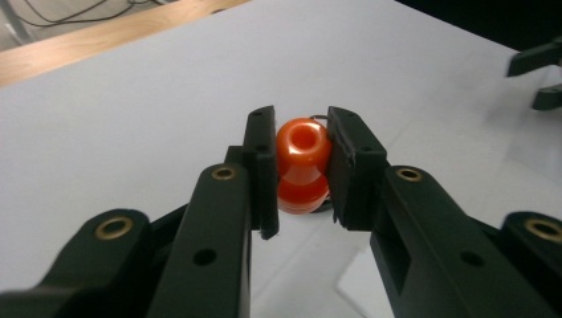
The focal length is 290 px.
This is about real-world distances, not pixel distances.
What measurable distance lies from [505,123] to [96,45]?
488mm

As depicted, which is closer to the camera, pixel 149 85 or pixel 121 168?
pixel 121 168

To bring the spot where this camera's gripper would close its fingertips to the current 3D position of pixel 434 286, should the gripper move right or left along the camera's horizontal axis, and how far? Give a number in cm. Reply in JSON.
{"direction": "right", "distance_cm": 2.3}

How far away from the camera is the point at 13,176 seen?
20.8cm

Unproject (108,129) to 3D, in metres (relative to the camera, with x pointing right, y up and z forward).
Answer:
(-0.149, 0.026, 0.247)

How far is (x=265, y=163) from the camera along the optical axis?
8.0 cm

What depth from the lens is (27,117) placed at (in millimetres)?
244

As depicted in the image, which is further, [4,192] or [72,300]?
[4,192]

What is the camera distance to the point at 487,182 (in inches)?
10.24

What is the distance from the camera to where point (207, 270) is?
4.8 cm

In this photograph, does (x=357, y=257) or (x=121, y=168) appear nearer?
(x=357, y=257)

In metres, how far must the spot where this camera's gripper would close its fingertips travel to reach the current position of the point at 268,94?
0.203

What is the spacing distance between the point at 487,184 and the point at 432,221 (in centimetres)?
25.1

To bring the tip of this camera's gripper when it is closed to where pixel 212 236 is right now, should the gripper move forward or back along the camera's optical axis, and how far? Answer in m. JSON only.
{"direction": "back", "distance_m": 0.052}

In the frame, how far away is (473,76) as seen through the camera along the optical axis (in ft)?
1.224

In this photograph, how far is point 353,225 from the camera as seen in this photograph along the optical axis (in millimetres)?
89

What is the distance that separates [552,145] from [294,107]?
27.7cm

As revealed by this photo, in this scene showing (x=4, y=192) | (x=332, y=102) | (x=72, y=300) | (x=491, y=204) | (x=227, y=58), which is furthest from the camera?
(x=227, y=58)

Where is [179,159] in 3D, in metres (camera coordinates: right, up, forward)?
(-0.083, 0.000, 0.236)

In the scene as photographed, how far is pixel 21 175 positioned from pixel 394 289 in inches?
10.22

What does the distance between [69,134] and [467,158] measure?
358mm

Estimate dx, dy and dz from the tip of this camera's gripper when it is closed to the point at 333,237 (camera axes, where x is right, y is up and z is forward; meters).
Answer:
(0.033, -0.062, 0.100)

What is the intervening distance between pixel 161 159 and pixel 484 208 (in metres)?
0.272

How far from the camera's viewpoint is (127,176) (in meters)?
0.220

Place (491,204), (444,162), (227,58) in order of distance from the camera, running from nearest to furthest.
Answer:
(491,204)
(444,162)
(227,58)

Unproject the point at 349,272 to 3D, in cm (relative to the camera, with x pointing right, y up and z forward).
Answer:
(4.6, -7.6, 19.4)

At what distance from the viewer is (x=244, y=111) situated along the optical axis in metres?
0.280
